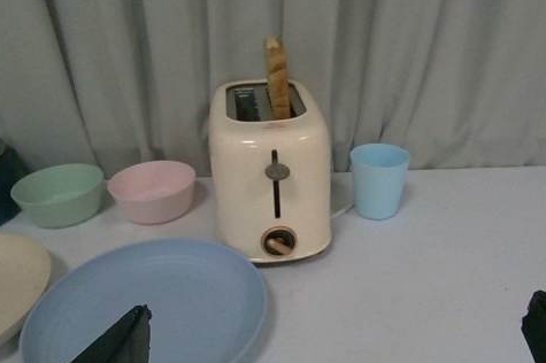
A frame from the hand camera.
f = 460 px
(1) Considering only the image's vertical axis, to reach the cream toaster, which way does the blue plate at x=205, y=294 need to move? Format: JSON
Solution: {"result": "up"}
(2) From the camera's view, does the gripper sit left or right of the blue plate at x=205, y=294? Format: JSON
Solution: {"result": "right"}
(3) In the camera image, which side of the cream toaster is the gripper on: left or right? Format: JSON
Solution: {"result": "right"}
